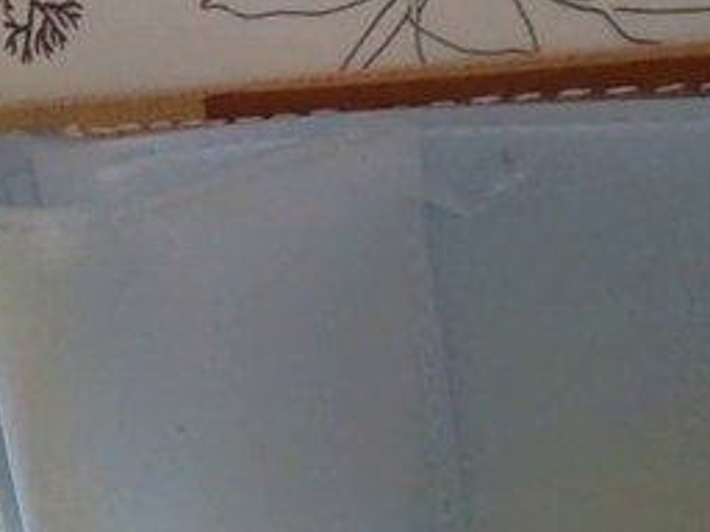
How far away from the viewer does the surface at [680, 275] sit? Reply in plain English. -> Around 0.073 m.
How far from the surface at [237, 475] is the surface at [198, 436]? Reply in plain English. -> roughly 0.004 m
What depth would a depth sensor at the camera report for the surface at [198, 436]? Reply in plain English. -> Depth: 0.080 m.
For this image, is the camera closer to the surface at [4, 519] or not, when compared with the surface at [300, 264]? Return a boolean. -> false
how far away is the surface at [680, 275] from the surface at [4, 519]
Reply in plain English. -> ~0.064 m
